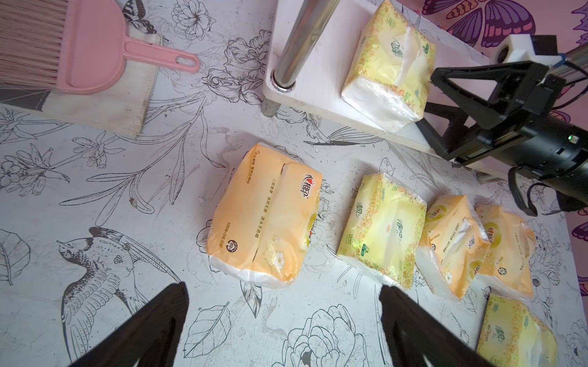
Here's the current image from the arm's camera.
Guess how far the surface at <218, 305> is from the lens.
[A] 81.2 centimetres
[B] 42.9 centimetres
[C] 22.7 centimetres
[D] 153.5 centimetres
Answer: C
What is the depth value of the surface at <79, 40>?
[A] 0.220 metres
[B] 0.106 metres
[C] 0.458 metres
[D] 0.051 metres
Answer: A
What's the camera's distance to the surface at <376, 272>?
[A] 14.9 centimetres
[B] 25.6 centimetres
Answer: B
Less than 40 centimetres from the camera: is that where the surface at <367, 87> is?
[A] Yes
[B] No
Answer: A
